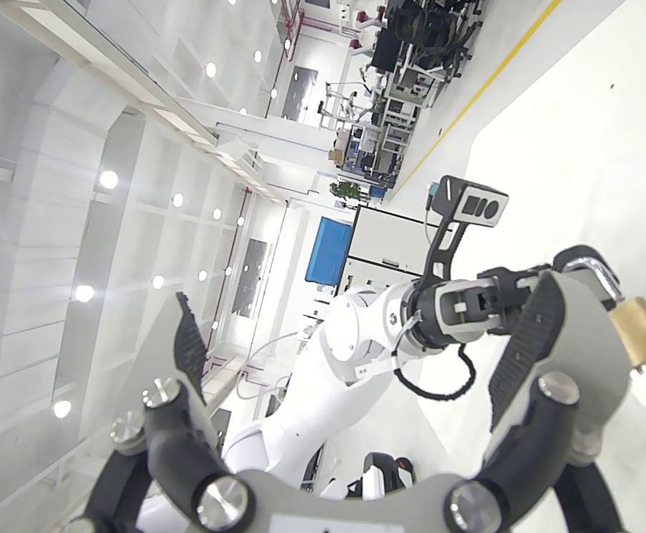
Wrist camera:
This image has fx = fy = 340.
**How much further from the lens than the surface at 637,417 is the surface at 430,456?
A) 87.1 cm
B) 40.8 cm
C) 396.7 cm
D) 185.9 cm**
D)

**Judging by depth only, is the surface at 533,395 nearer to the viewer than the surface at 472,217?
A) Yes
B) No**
A)

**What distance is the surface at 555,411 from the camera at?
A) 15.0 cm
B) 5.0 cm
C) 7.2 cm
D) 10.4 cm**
C)

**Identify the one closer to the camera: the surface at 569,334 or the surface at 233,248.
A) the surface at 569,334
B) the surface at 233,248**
A)

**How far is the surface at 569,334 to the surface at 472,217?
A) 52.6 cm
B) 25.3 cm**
B)

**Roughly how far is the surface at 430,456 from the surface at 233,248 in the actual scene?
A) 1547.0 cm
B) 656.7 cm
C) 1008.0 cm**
B)

